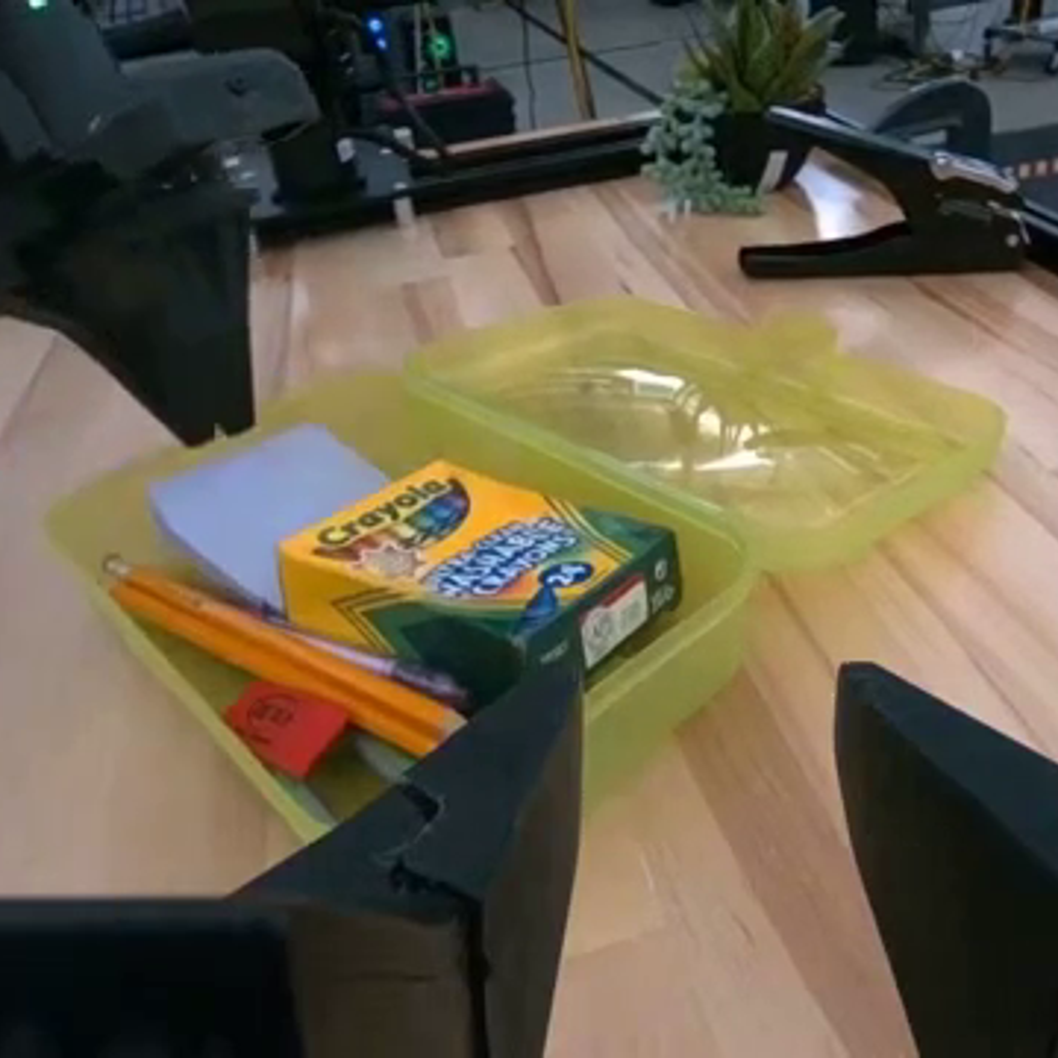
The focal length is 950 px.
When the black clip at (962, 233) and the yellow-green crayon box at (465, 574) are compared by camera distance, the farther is the black clip.
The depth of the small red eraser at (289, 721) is 261 mm.
